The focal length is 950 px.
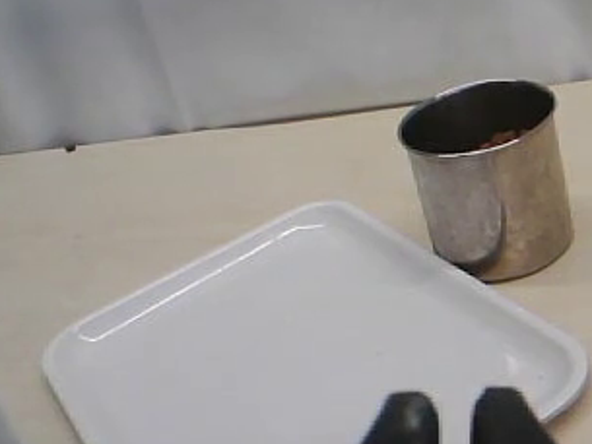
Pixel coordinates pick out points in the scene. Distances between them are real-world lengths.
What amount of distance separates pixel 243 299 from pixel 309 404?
0.370ft

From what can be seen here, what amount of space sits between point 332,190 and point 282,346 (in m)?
0.17

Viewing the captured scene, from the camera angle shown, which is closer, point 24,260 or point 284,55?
point 24,260

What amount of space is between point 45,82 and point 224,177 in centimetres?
20.9

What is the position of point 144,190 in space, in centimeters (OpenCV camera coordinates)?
(-10.9, -2.2, 72.3)

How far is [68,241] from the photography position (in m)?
0.68

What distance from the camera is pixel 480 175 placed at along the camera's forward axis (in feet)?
1.49

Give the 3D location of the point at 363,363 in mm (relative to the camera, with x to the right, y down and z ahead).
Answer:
(33, 69, 460)

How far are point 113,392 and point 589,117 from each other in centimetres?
34.8

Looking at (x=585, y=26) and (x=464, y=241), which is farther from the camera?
(x=585, y=26)

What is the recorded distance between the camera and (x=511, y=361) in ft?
1.40

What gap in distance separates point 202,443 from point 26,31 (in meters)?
0.46

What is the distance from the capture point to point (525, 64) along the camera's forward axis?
2.251 ft

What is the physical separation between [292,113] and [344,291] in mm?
280

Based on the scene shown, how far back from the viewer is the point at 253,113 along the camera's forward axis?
2.558ft

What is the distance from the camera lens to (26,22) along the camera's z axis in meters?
0.79

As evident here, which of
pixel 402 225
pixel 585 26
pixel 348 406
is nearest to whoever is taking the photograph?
pixel 348 406

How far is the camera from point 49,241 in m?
0.69

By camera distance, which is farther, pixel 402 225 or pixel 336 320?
pixel 402 225

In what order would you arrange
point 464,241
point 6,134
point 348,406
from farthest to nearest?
point 6,134
point 464,241
point 348,406

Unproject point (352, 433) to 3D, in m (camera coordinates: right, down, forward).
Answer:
(0.025, 0.093, 0.420)

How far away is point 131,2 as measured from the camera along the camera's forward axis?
0.75m

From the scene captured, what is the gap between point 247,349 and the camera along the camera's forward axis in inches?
19.69
